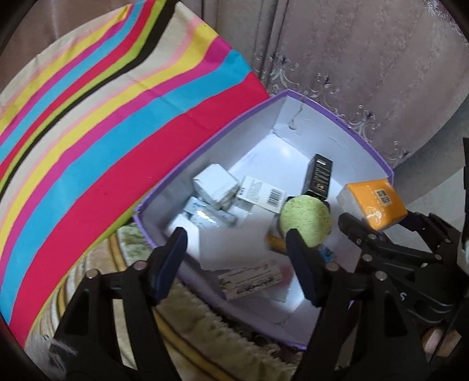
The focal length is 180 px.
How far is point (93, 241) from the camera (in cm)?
14.3
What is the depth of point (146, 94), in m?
0.25
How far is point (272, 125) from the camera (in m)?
0.34
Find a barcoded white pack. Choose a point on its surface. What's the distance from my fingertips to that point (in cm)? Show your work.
Where the fingertips would meet: at (236, 231), depth ≈ 13.1 cm
Barcoded white pack: at (260, 193), depth ≈ 25.9 cm
Forward = object depth - fingertip depth = 25.9 - 13.1 = 12.8 cm
Right of the fingertips ≈ 3.5 cm
Down from the fingertips ≈ -2.1 cm
Straight-line distance = sqrt(forward^2 + right^2 + down^2) = sqrt(12.8^2 + 3.5^2 + (-2.1)^2) = 13.4 cm
